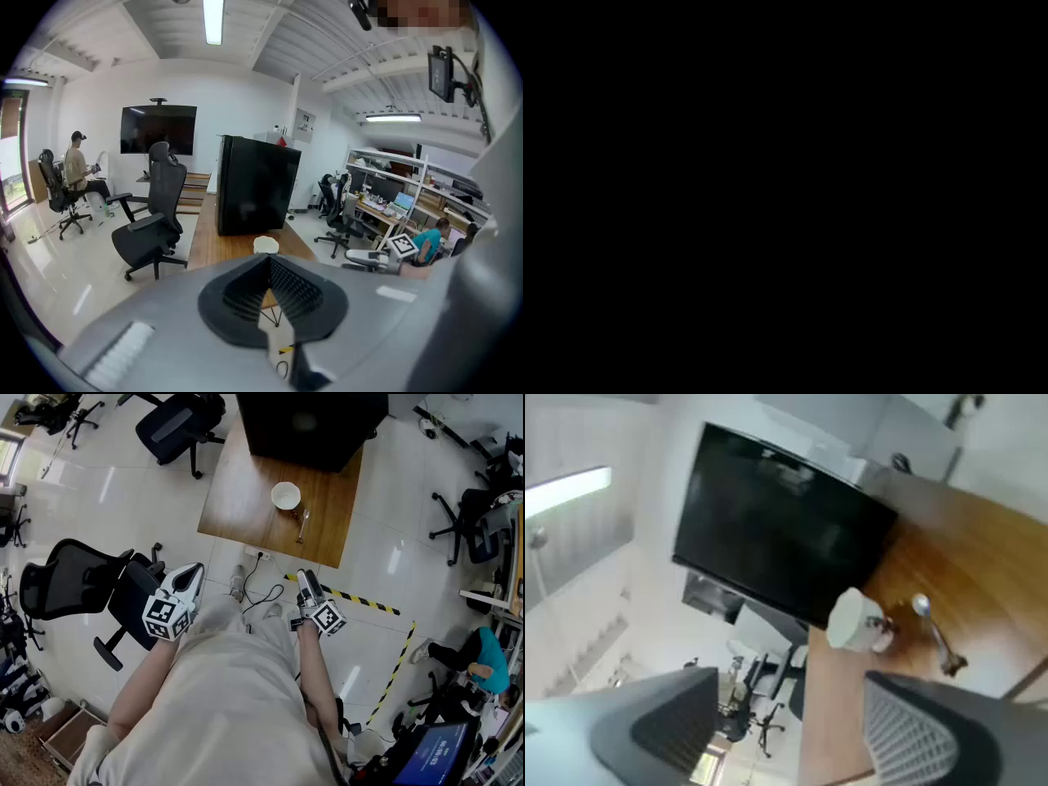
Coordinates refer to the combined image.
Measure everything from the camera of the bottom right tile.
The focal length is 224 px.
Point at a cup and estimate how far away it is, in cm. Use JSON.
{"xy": [858, 622], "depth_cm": 31.9}
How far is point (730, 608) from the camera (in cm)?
245.5
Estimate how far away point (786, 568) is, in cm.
53.3
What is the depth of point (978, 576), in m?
0.251
